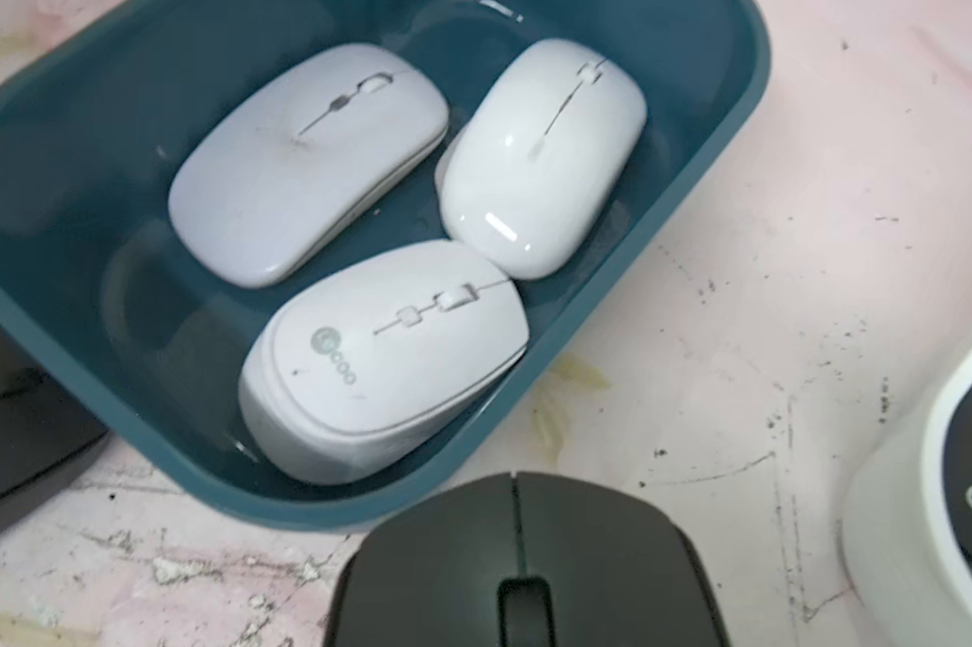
What's the white mouse at (341,124)'s width, in inches? Return JSON.
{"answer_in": 2}
how long is the white mouse at (341,124) actually, not in the image
(Unit: inches) Return JSON.
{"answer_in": 4}
Where along the depth axis is the white mouse at (341,124), counting from the camera, in inches? Return JSON.
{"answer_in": 9}
